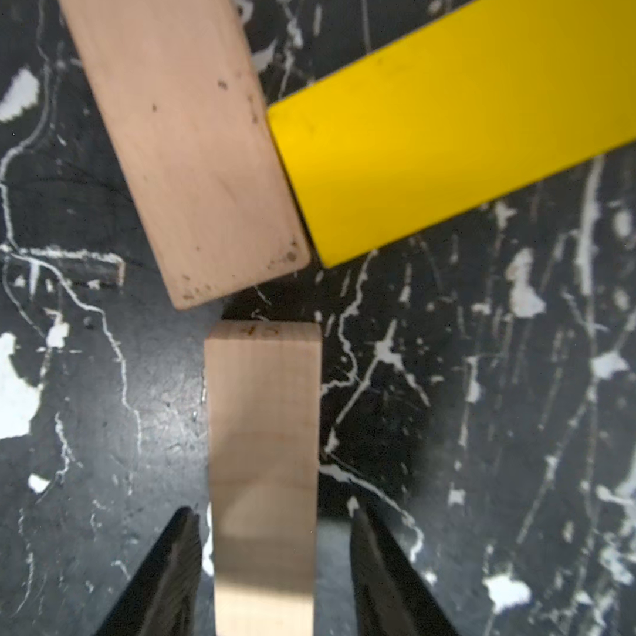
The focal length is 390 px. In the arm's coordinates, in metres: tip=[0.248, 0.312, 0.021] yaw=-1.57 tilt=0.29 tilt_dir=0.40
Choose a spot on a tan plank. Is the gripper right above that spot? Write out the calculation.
Tan plank: pixel (260, 358)
Going straight down, the gripper lands at: (280, 525)
Error right in the image ≈ -0.003 m
Error up in the image ≈ 0.041 m
Image right, in the arm's axes = (cos(yaw), sin(yaw)) = (cos(-1.57), sin(-1.57)) = (0.001, -1.000)
Image up, in the arm's axes = (-sin(yaw), cos(yaw)) = (1.000, 0.001)
Move = error right × image right + error up × image up = -0.003 × (0.001, -1.000) + 0.041 × (1.000, 0.001) = (0.041, 0.003) m
New position = tip + move = (0.248, 0.312) + (0.041, 0.003) = (0.289, 0.315) m
Length of the move = √(0.041² + 0.003²) = 0.041 m
Lined up (within 0.02 m)? 0.041 ≥ 0.02, so no
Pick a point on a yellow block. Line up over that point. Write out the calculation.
Yellow block: pixel (635, 33)
Going straight down, the gripper lands at: (280, 525)
Error right in the image ≈ 0.057 m
Error up in the image ≈ 0.094 m
Image right, in the arm's axes = (cos(yaw), sin(yaw)) = (cos(-1.57), sin(-1.57)) = (0.001, -1.000)
Image up, in the arm's axes = (-sin(yaw), cos(yaw)) = (1.000, 0.001)
Move = error right × image right + error up × image up = 0.057 × (0.001, -1.000) + 0.094 × (1.000, 0.001) = (0.094, -0.057) m
New position = tip + move = (0.248, 0.312) + (0.094, -0.057) = (0.342, 0.255) m
Length of the move = √(0.094² + (-0.057)²) = 0.110 m
Lined up to begin with (within 0.02 m)? 0.110 ≥ 0.02, so no
